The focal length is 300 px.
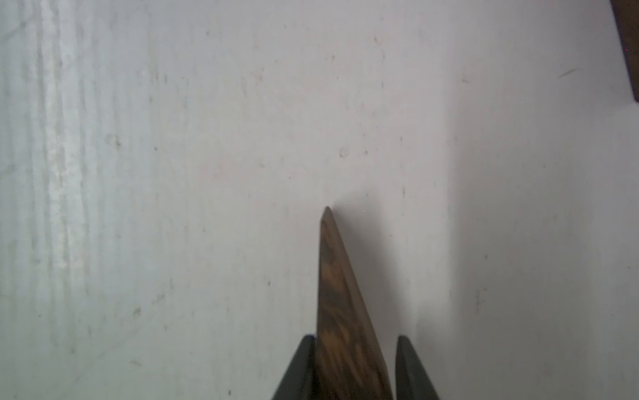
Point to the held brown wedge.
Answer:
(343, 316)

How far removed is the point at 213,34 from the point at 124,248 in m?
0.070

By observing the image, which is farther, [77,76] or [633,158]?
[633,158]

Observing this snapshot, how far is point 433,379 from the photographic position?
119 mm

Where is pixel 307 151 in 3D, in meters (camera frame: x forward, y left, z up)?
(0.105, 0.004, 0.016)

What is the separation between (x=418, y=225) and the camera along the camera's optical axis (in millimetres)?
112

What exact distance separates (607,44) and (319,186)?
13.9 cm

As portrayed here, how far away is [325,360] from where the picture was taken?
0.080m

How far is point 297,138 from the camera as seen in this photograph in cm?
10.4

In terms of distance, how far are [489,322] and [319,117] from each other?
0.104 meters

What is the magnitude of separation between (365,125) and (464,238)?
58 millimetres

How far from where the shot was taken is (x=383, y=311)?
4.47 inches

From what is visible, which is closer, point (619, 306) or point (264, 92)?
point (264, 92)

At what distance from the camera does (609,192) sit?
121 millimetres

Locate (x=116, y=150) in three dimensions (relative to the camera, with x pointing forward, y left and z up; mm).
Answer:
(99, 62, 15)

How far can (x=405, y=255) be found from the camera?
113 mm

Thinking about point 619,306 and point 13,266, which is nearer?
point 13,266

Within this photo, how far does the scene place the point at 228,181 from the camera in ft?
0.338
